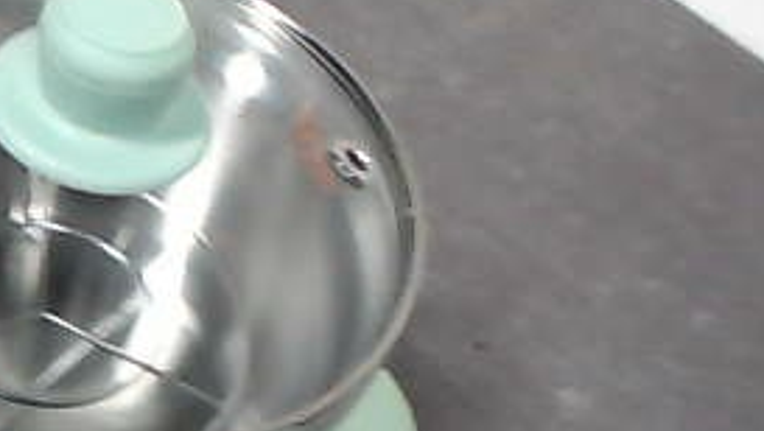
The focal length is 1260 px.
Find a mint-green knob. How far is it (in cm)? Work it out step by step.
Location: (90, 102)
Edges: (34, 168), (186, 16)
Apparent span = √((186 - 34)² + (168 - 16)²) = 215 px
True span ≈ 4.3 cm
Distance from the camera = focal length · true span / apparent span = 1260 · 4.3 / 215 = 25.2 cm
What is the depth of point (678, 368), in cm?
50.6
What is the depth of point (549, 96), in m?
0.594
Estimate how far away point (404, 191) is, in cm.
29.7
